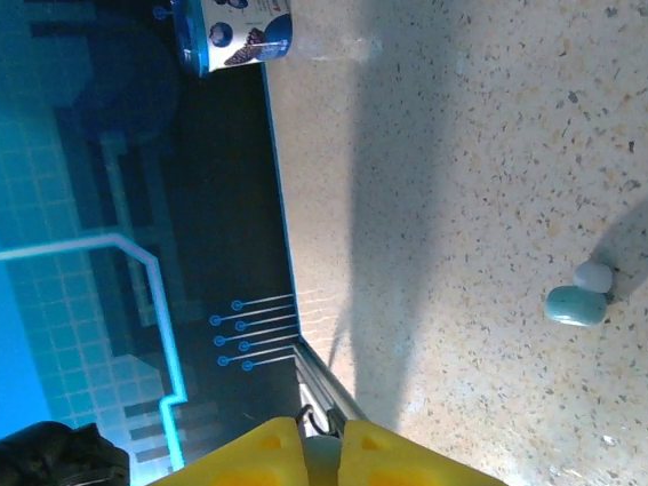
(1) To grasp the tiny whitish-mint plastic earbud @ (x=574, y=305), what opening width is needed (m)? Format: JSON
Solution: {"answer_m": 0.013}
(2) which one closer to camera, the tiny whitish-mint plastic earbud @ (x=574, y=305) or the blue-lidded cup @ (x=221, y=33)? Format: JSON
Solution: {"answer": "tiny whitish-mint plastic earbud"}
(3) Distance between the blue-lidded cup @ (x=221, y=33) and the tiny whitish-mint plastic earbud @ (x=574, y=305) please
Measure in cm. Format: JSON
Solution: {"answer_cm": 42.1}
